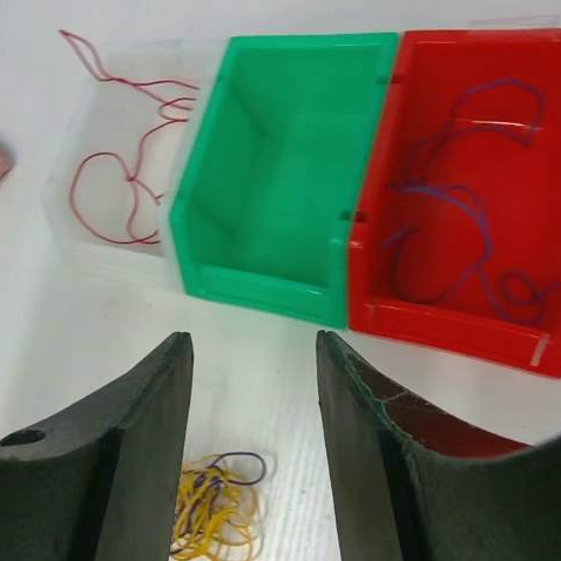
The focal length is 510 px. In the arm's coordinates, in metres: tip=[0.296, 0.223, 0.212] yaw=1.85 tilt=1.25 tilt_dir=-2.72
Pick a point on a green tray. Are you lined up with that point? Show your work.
Green tray: pixel (261, 216)
Going straight down, the gripper lands at: (373, 405)
Error right in the image ≈ -0.076 m
Error up in the image ≈ 0.146 m
Image right, in the arm's axes = (cos(yaw), sin(yaw)) = (cos(1.85), sin(1.85)) = (-0.276, 0.961)
Image up, in the arm's axes = (-sin(yaw), cos(yaw)) = (-0.961, -0.276)
Move = error right * image right + error up * image up = -0.076 * (-0.276, 0.961) + 0.146 * (-0.961, -0.276) = (-0.119, -0.113) m
Goal = tip + move = (0.296, 0.223) + (-0.119, -0.113) = (0.177, 0.110) m
Distance to move = sqrt((-0.119)^2 + (-0.113)^2) = 0.164 m
Lined up (within 0.02 m)? 0.164 >= 0.02, so no
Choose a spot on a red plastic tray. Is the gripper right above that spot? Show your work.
Red plastic tray: pixel (540, 184)
Going straight down, the gripper lands at: (373, 405)
Error right in the image ≈ 0.116 m
Error up in the image ≈ 0.133 m
Image right, in the arm's axes = (cos(yaw), sin(yaw)) = (cos(1.85), sin(1.85)) = (-0.276, 0.961)
Image up, in the arm's axes = (-sin(yaw), cos(yaw)) = (-0.961, -0.276)
Move = error right * image right + error up * image up = 0.116 * (-0.276, 0.961) + 0.133 * (-0.961, -0.276) = (-0.160, 0.075) m
Goal = tip + move = (0.296, 0.223) + (-0.160, 0.075) = (0.136, 0.298) m
Distance to move = sqrt((-0.160)^2 + 0.075^2) = 0.177 m
Lined up (within 0.02 m)? 0.177 >= 0.02, so no
